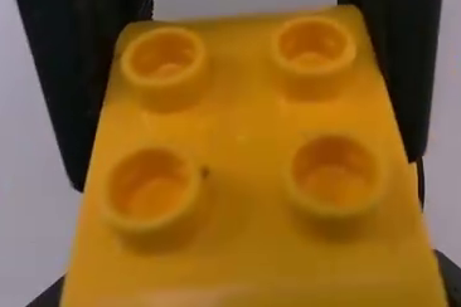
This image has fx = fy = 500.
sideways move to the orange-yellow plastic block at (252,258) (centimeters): left 0.1
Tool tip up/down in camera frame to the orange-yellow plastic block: up
